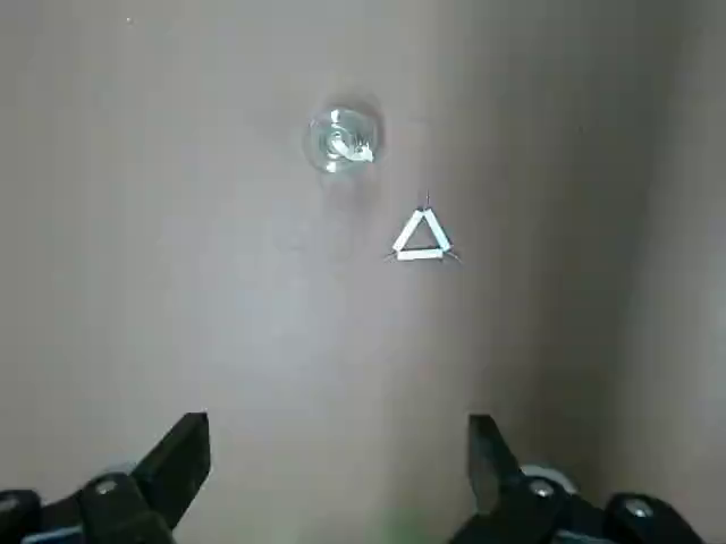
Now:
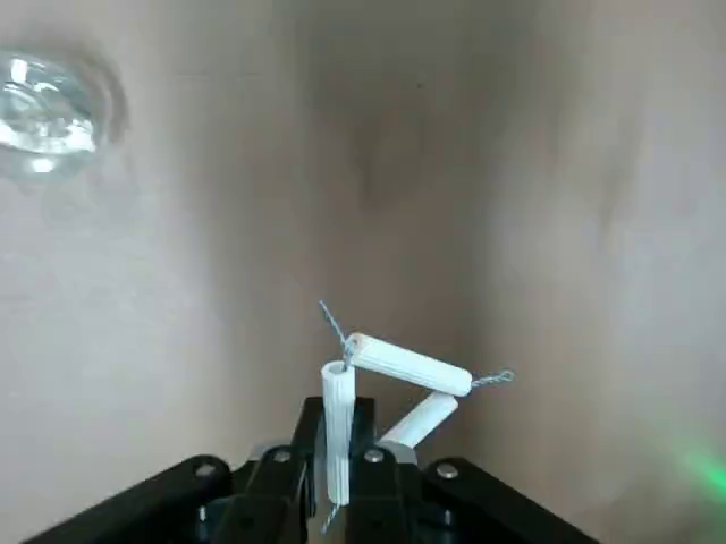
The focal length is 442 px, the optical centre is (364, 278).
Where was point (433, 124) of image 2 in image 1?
[588, 157]
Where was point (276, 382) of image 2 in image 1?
[444, 337]
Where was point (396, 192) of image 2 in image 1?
[553, 205]
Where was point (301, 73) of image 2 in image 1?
[494, 120]
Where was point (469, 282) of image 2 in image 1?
[607, 284]
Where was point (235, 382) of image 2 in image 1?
[416, 331]
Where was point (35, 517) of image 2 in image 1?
[277, 398]
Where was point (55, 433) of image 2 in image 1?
[300, 342]
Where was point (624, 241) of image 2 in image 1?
out of view
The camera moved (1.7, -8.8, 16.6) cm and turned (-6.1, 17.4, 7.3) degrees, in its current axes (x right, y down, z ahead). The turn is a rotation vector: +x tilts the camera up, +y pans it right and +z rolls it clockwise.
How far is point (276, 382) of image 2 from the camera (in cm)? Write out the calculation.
In image 1: (444, 337)
Lens distortion: small
Corrected for the turn = (444, 337) rotated by (6.1, -17.4, -7.3) degrees = (313, 287)
Shift in y = 287 - 382 = -95 px
Pixels from centre = 287 - 278 = 9 px
Depth = (focal length * move down - pixels from centre * move ahead) / shift = (442 * (-8.8) - 9 * 16.6) / (-95) = (-3889.6 - 149.4) / (-95) = -4039 / (-95) = 42.5 cm
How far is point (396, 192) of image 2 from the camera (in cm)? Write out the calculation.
In image 1: (553, 205)
Lens distortion: small
Corrected for the turn = (553, 205) rotated by (6.1, -17.4, -7.3) degrees = (399, 149)
Shift in y = 149 - 192 = -43 px
Pixels from centre = 149 - 278 = -129 px
Depth = (focal length * move down - pixels from centre * move ahead) / shift = (442 * (-8.8) - (-129) * 16.6) / (-43) = (-3889.6 - (-2141.4)) / (-43) = -1748.2 / (-43) = 40.7 cm
